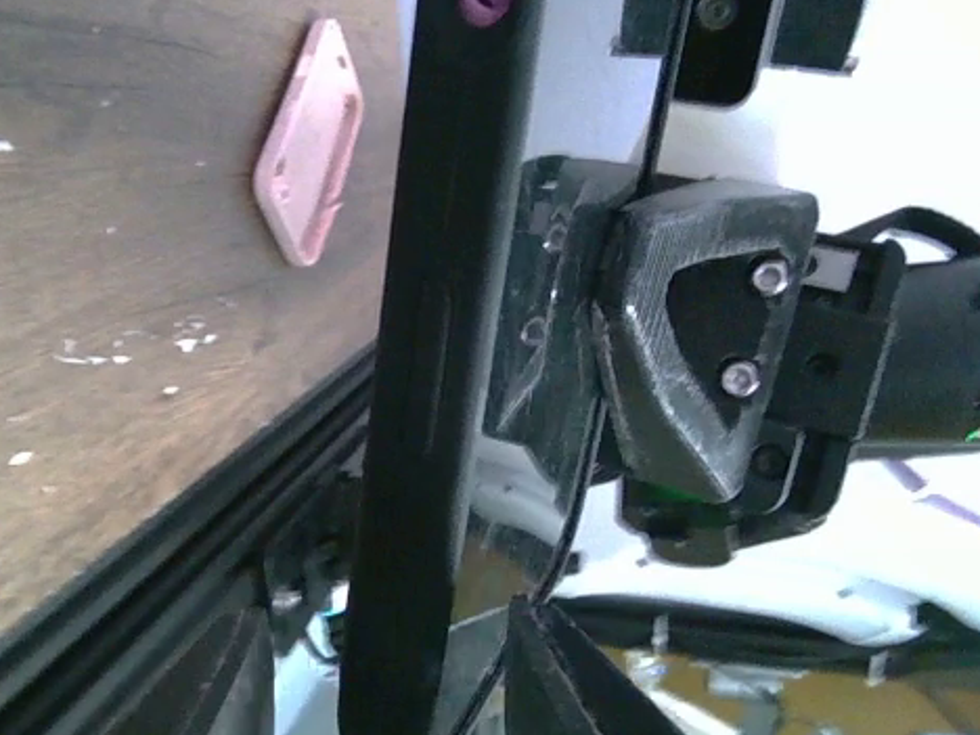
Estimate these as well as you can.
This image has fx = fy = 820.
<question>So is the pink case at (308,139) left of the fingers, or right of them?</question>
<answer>left</answer>
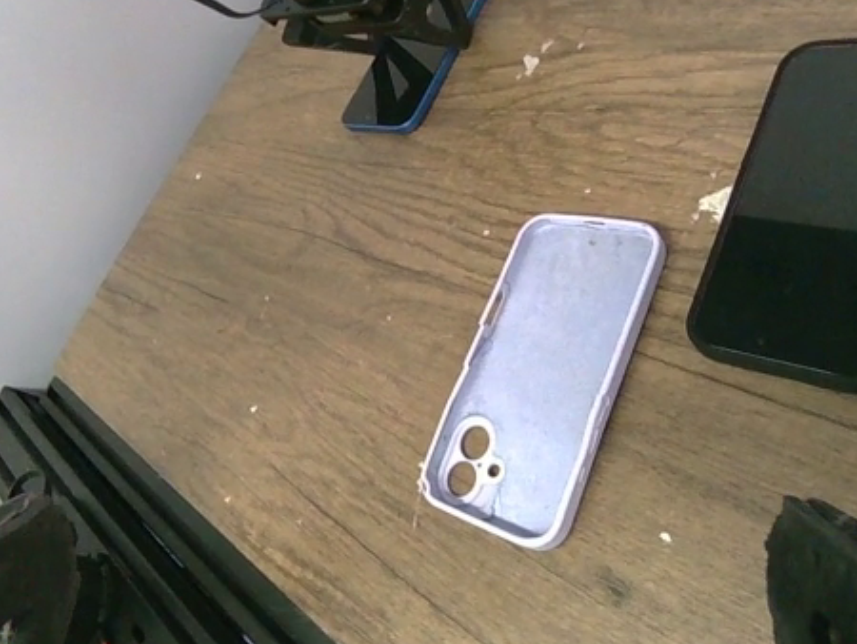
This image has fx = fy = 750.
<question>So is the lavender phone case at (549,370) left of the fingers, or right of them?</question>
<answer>right</answer>
